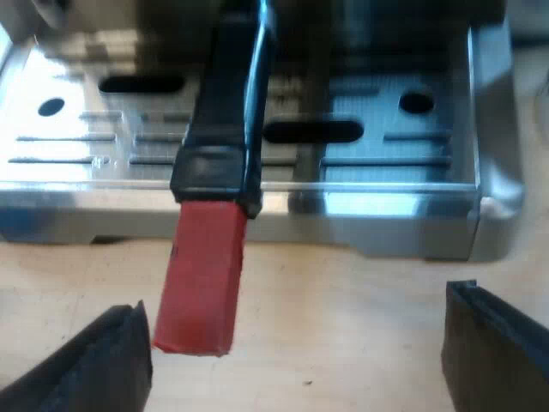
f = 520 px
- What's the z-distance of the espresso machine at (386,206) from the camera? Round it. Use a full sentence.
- The espresso machine at (386,206) has a depth from the camera of 0.27 meters.
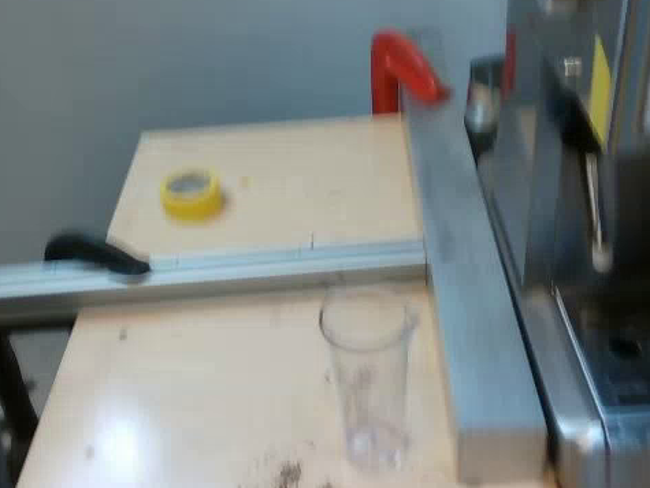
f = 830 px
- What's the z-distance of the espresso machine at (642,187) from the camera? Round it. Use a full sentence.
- The espresso machine at (642,187) has a depth from the camera of 0.52 meters.
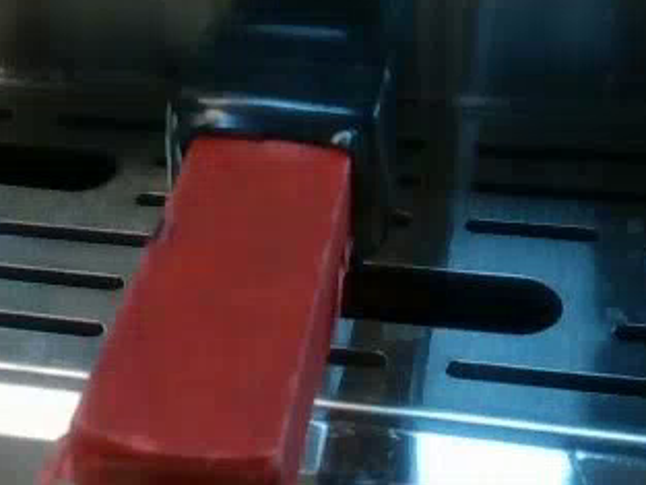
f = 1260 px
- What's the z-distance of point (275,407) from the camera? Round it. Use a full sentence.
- Point (275,407) has a depth from the camera of 0.11 meters.
